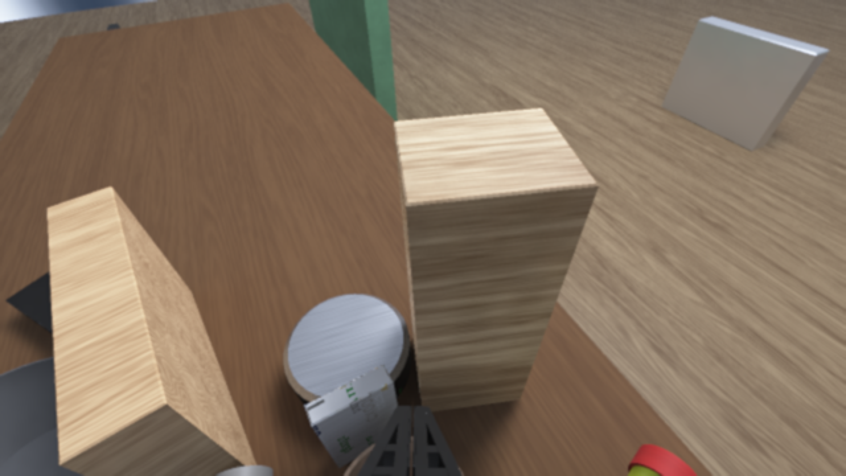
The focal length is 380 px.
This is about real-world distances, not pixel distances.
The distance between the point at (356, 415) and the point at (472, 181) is 5.6 inches.
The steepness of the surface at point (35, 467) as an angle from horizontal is 0°.
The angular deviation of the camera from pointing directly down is 45°.
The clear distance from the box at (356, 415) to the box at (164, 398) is 1.7 inches.
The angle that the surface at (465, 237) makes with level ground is 90°.
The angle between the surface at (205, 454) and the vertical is 0°.
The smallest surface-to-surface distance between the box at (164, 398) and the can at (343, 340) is 1.5 inches.
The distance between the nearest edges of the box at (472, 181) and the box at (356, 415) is 0.7 inches.
